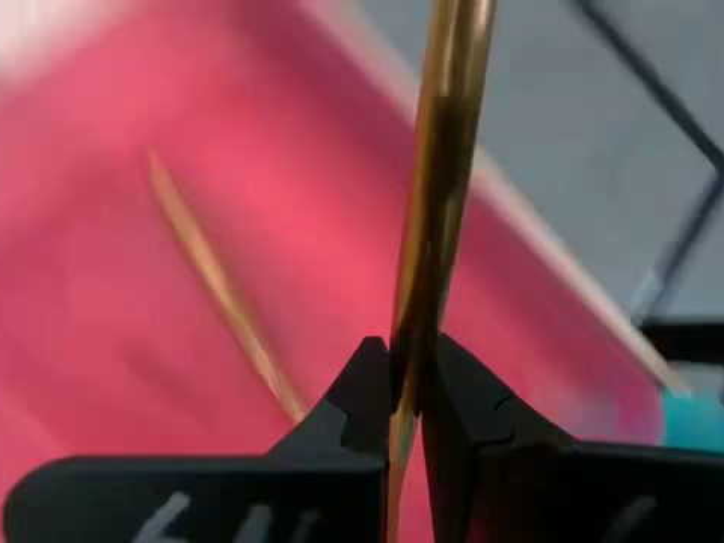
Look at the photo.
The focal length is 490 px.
### depth of the spot at pixel column 379, row 329
231 mm.

### depth from camera for the spot at pixel column 429, row 382
84 mm.

### I want to know how far the spot at pixel column 228, row 92 is from the camera.
217 mm.

### What distance separates the spot at pixel column 293, row 110 from the camera?
226 mm.

### farther from camera: the spot at pixel column 575, row 32 or the spot at pixel column 355, row 127?
The spot at pixel column 575, row 32.

### What is the Euclidean distance between the spot at pixel column 379, row 329 and the spot at pixel column 355, row 127?
95 mm.

### Can you estimate how far the spot at pixel column 429, row 382 is from the spot at pixel column 228, row 92?
180 mm.

### What's the distance from my viewpoint to the spot at pixel column 641, row 282?
1393 mm.

